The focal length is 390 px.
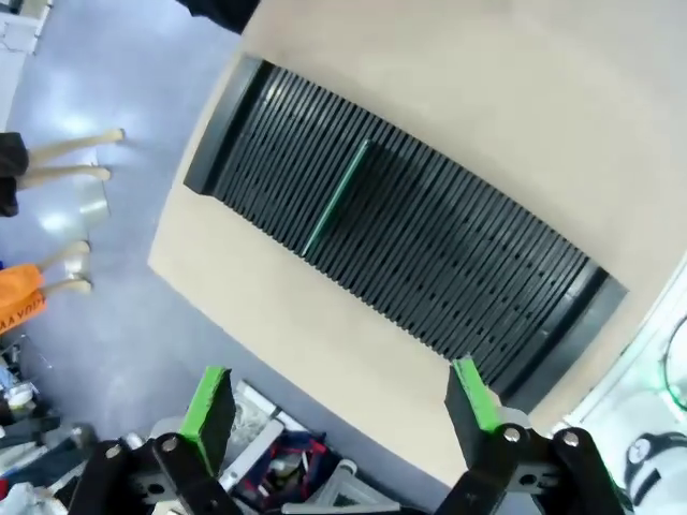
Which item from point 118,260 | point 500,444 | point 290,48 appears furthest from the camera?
point 118,260

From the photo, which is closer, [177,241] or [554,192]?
[554,192]

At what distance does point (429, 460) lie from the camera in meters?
0.450

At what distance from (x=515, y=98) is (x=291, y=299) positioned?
34.3cm

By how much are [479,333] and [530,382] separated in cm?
7.7

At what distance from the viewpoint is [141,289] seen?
1787mm

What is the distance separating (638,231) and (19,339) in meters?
3.797

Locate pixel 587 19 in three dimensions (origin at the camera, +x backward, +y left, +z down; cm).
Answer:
(-30.4, -26.8, -26.7)

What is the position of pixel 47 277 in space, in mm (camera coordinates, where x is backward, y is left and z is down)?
(-2010, 1914, 91)

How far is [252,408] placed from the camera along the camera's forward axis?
5.143ft

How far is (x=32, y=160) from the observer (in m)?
1.278

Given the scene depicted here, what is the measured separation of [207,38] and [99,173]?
886 mm

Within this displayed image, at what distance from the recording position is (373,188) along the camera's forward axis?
0.398 meters

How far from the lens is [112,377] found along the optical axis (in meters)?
2.024

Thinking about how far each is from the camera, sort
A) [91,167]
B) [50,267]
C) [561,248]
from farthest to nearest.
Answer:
[50,267]
[91,167]
[561,248]

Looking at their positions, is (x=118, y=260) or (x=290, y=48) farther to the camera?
(x=118, y=260)

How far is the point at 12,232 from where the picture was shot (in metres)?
2.205

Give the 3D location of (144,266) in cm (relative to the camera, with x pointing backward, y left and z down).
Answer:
(-175.3, 98.0, 1.6)

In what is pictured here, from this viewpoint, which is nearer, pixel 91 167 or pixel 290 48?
pixel 290 48

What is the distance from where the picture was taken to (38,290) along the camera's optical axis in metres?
1.602

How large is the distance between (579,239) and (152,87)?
1858 mm

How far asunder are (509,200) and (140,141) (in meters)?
1.796

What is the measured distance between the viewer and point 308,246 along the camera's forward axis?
1.393 ft
